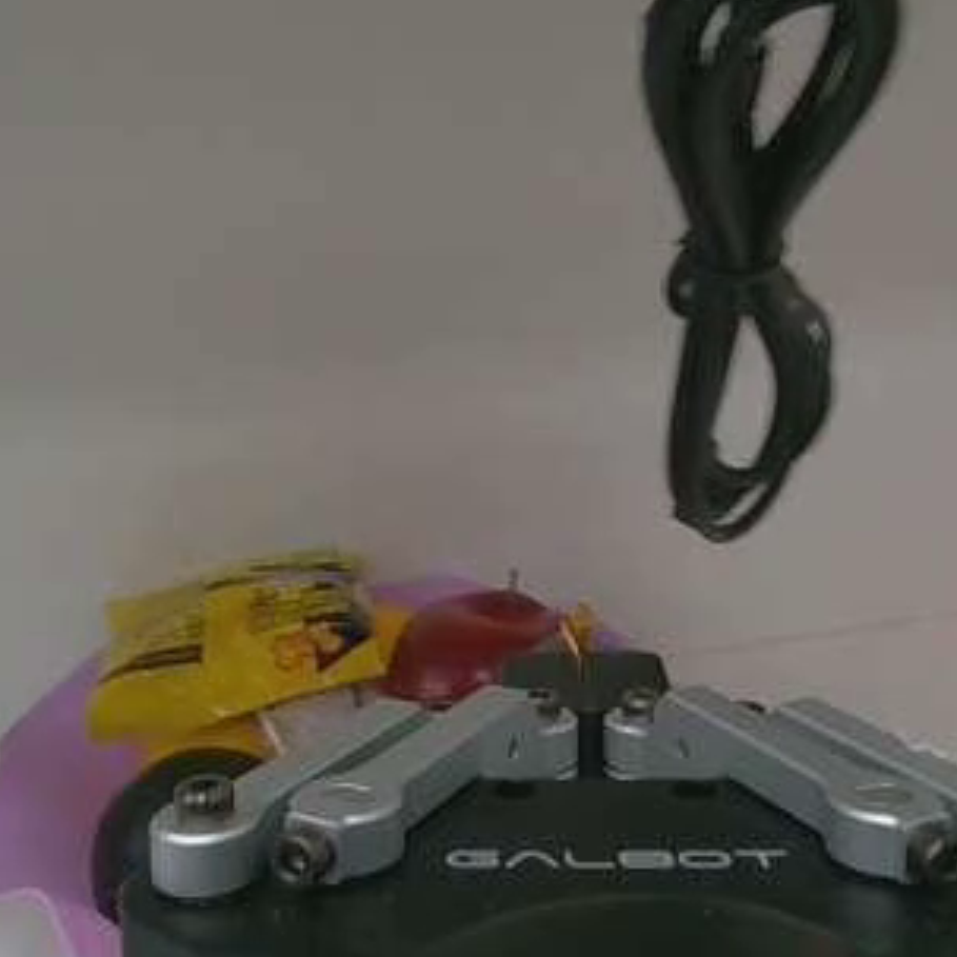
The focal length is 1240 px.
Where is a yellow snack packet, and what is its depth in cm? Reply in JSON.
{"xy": [257, 633], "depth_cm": 39.0}
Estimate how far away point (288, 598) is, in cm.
40.2
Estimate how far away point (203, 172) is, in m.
0.430
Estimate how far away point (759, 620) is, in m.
0.521
